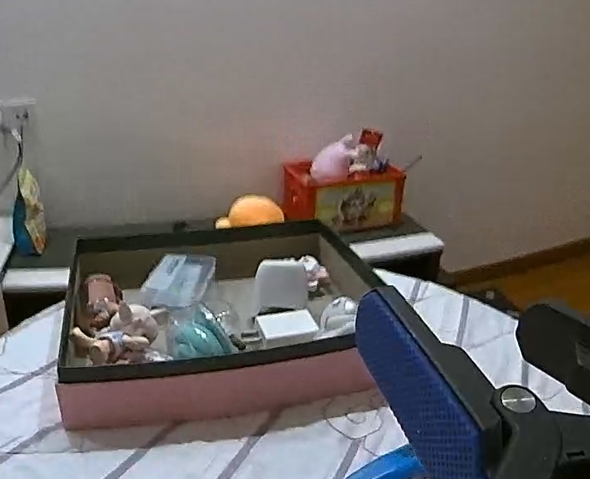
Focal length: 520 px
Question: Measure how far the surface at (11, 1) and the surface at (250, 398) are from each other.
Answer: It comes to 4.3 feet.

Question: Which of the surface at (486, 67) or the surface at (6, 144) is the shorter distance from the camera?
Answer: That's the surface at (6, 144).

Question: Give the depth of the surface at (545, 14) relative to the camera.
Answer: Close to 5.7 feet.

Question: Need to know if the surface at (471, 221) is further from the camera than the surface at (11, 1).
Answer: yes

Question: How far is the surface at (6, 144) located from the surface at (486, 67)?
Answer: Around 5.4 feet, point to point.

